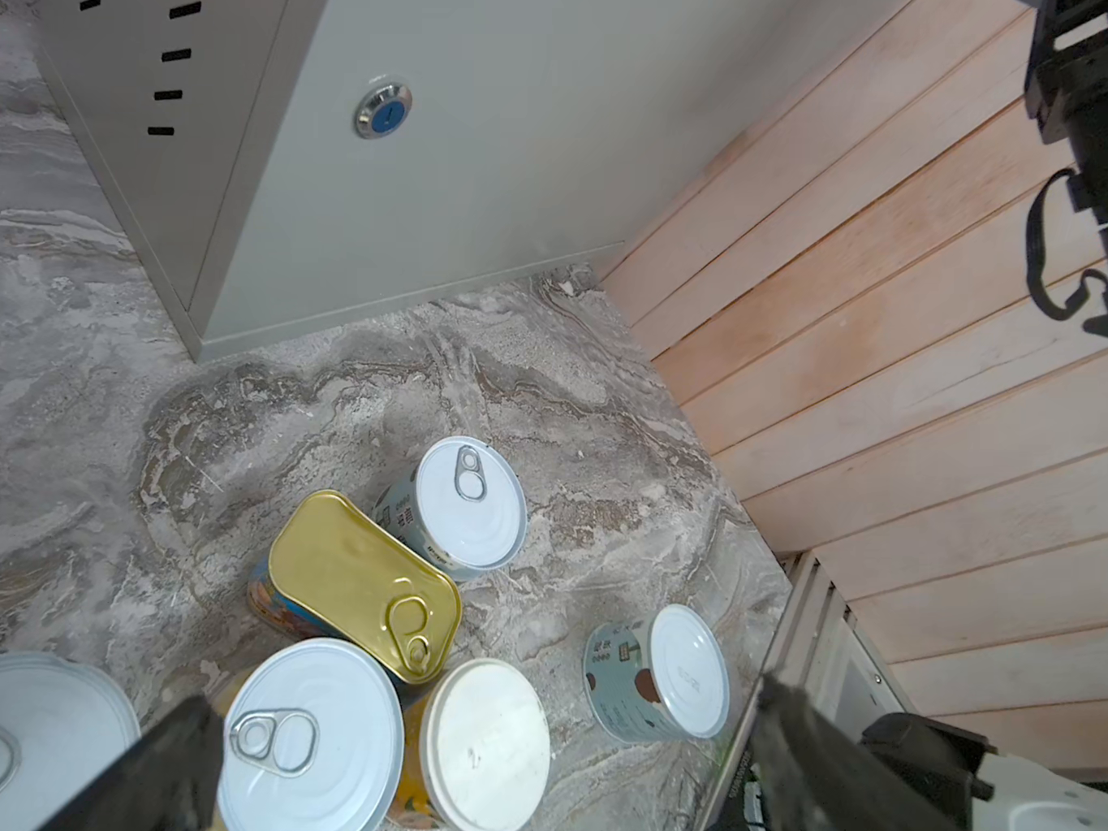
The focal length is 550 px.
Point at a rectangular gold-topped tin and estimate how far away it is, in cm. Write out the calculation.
Position in the image: (364, 580)
Edges: (281, 530), (452, 640)
Apparent span = √((452 − 281)² + (640 − 530)²) = 203 px
Actual span ≈ 10.1 cm
Distance = focal length × actual span / apparent span = 550 × 10.1 / 203 = 27.4 cm
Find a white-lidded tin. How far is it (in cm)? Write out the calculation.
Position in the image: (485, 746)
Edges: (405, 736), (549, 758)
Apparent span = √((549 − 405)² + (758 − 736)²) = 146 px
Actual span ≈ 6.9 cm
Distance = focal length × actual span / apparent span = 550 × 6.9 / 146 = 26.0 cm
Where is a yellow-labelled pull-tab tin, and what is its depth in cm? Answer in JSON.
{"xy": [311, 755], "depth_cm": 21.3}
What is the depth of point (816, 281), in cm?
58.0
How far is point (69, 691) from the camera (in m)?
0.182
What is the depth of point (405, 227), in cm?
32.8
